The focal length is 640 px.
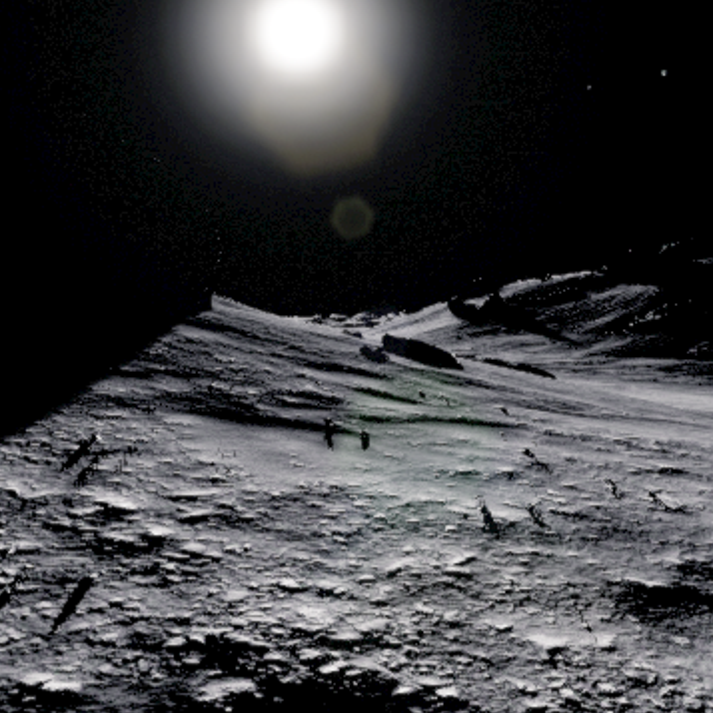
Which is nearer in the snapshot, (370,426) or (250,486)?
(250,486)

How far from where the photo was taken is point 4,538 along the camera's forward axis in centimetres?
213

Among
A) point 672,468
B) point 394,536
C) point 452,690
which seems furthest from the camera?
point 672,468

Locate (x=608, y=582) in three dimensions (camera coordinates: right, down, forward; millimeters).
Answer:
(842, 741, 2247)

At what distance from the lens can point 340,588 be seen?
2006mm

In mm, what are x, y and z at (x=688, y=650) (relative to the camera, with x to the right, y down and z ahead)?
(892, 777, 1830)

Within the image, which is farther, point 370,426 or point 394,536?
point 370,426

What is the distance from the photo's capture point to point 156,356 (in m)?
5.89

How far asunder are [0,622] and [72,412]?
257 cm

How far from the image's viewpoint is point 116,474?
2914 mm

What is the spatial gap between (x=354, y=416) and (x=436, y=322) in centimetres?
6545

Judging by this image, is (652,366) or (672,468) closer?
(672,468)

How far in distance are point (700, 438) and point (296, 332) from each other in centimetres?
563

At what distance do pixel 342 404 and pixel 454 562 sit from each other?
3.20 meters

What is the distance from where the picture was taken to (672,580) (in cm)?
232

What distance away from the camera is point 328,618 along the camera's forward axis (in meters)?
1.82

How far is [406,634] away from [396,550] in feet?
1.92

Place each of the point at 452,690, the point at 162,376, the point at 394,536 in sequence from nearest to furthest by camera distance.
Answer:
1. the point at 452,690
2. the point at 394,536
3. the point at 162,376

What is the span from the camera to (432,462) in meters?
3.71

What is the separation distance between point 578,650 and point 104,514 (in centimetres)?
163

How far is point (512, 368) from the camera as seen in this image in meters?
13.3

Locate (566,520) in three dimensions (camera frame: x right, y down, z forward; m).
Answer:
(0.91, 0.70, 2.89)

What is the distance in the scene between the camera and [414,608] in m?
1.92
